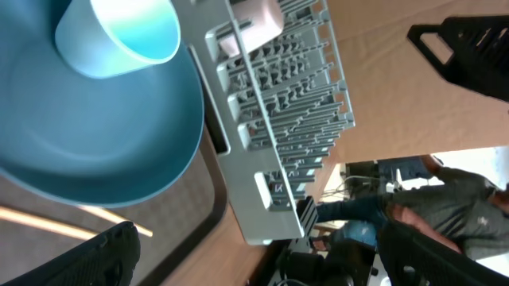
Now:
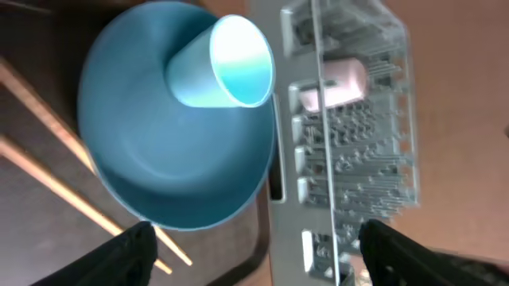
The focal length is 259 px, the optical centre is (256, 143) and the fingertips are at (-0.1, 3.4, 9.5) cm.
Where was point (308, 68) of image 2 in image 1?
[219, 12]
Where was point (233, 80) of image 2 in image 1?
[135, 39]
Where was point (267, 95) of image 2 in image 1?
[180, 47]
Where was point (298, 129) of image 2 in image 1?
[225, 77]
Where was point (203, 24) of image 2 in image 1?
out of view
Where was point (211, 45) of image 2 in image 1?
[91, 1]
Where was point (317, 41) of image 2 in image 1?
out of view
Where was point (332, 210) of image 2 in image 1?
[275, 147]
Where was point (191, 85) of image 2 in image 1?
[89, 54]
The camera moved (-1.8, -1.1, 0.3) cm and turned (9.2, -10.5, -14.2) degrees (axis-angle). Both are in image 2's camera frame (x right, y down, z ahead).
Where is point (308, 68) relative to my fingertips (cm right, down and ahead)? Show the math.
In image 1: (219, 12)
Lens distortion: small, but the point shifts too little to triangulate reliably
Estimated depth ~ 30.7 cm
Right of the camera = (x - centre x) * depth / focal length = (308 - 256) * 30.7 / 259 = 6.2 cm
Down from the camera = (y - centre y) * depth / focal length = (68 - 143) * 30.7 / 259 = -8.9 cm
From the fingertips = (right, down, depth) - fingertips = (6.2, -8.9, 30.7) - (-0.1, 3.4, 9.5) = (6.3, -12.3, 21.2) cm
Is that point where the fingertips would close? no
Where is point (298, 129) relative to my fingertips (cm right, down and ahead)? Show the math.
In image 1: (225, 77)
Lens distortion: small
With the camera's turn undone = (225, 77) rotated by (-9.2, 10.5, 14.2) degrees = (284, 120)
Parallax in x = 284 - 298 = -14 px
Pixels from centre = 284 - 256 = 28 px
Depth = (focal length * move right - pixels from centre * move ahead) / parallax = (259 * (-1.8) - 28 * 0.3) / (-14) = (-466.2 - 8.4) / (-14) = -474.6 / (-14) = 33.9 cm
Right of the camera = (x - centre x) * depth / focal length = (298 - 256) * 33.9 / 259 = 5.5 cm
Down from the camera = (y - centre y) * depth / focal length = (129 - 143) * 33.9 / 259 = -1.8 cm
From the fingertips = (right, down, depth) - fingertips = (5.5, -1.8, 33.9) - (-0.1, 3.4, 9.5) = (5.6, -5.2, 24.4) cm
Is that point where the fingertips would close? no
